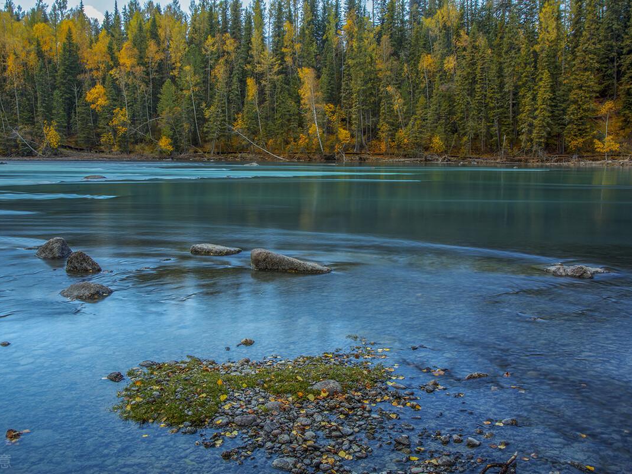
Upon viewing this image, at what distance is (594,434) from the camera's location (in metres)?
5.23

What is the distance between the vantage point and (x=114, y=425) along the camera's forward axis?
5229 millimetres

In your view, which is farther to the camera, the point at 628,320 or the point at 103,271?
the point at 103,271

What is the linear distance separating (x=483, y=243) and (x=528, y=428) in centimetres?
1155

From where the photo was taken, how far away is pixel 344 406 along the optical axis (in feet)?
18.5

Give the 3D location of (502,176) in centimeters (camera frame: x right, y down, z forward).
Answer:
(1754, -572, 5083)

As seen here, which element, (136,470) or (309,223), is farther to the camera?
(309,223)

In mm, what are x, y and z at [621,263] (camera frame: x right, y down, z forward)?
(7681, 662, 13658)

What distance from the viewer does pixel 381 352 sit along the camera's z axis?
7294mm

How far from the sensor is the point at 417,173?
2213 inches

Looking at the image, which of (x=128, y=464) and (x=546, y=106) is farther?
(x=546, y=106)

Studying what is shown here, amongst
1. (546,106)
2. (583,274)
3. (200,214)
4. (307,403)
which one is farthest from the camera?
(546,106)

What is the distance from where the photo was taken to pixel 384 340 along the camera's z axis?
779 cm

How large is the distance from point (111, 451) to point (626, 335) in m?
7.31

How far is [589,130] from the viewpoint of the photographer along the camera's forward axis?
77.2 metres

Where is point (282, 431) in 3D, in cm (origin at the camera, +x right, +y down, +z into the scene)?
(-32, 185, 511)

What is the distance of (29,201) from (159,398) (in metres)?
25.2

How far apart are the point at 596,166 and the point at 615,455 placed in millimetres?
76208

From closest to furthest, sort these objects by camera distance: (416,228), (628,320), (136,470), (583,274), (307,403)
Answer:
(136,470), (307,403), (628,320), (583,274), (416,228)

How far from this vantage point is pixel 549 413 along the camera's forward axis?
5.65 meters

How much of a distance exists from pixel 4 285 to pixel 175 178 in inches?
1391

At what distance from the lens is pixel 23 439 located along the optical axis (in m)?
4.94

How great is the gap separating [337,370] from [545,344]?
127 inches
